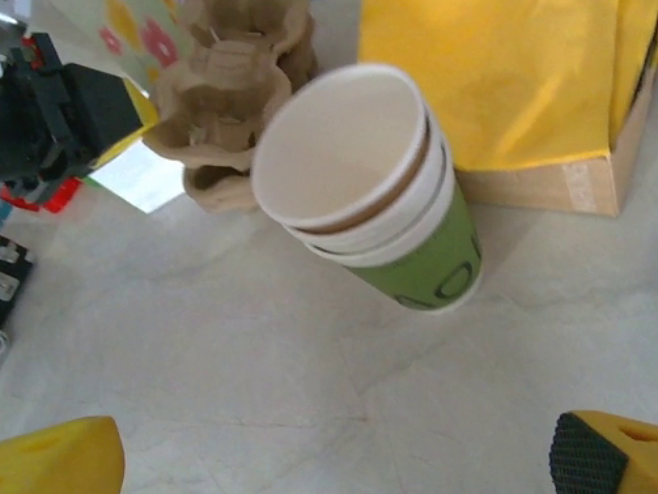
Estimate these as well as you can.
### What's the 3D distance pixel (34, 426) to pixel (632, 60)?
0.561 m

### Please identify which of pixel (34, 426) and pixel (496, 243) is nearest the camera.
pixel (496, 243)

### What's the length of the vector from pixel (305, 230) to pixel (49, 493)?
0.165 m

